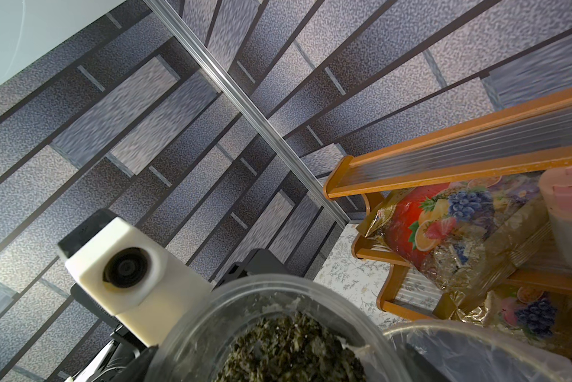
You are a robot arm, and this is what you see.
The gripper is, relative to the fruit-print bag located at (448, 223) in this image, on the left.
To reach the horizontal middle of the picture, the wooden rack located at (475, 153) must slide left.
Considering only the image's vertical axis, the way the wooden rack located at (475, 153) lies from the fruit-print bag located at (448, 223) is up.
